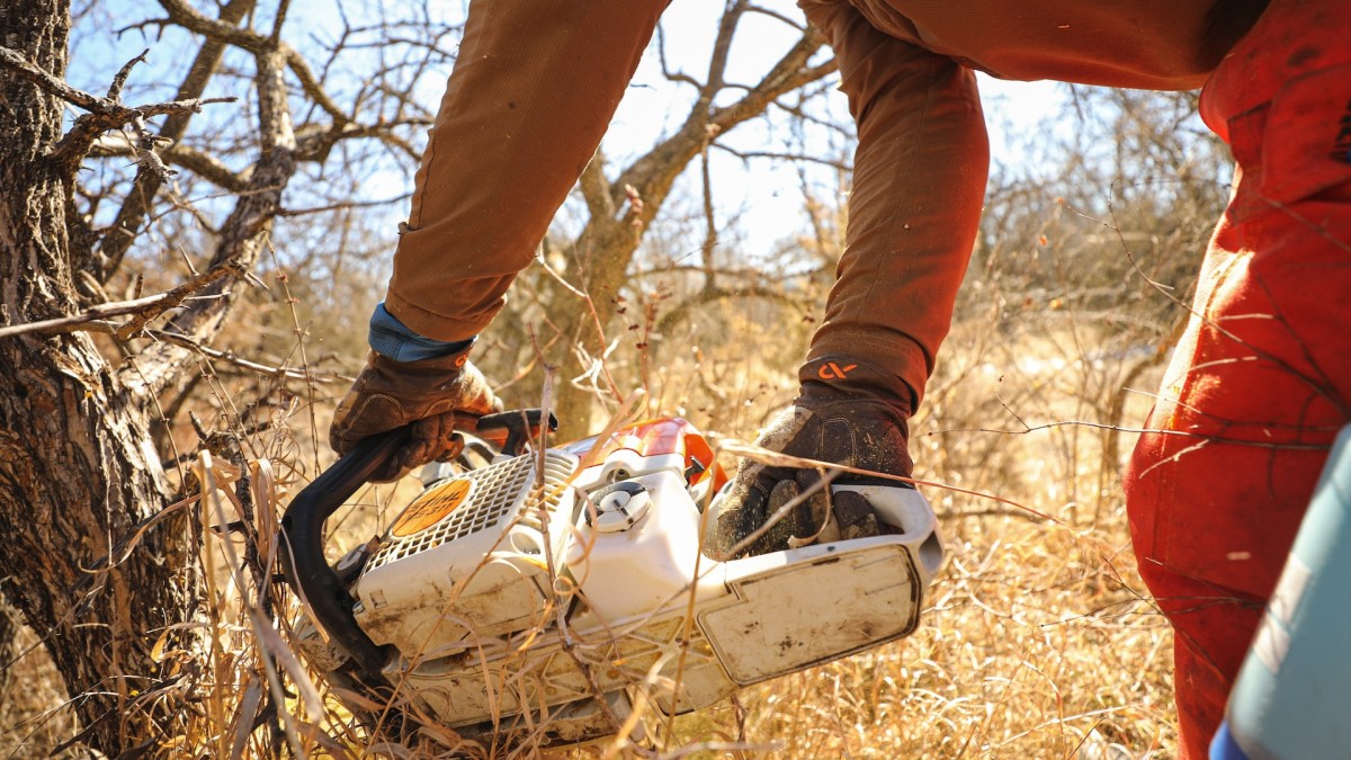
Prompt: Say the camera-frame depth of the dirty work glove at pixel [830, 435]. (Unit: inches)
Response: 28.1 in.

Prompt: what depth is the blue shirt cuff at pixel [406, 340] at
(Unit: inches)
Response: 29.8 in.

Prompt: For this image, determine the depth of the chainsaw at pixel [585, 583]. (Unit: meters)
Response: 0.673 m.

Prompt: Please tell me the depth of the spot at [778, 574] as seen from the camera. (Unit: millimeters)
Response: 644 mm.

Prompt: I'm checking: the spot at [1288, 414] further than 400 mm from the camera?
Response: Yes.

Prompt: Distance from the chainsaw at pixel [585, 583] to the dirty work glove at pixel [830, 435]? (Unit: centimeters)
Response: 19.7 cm.

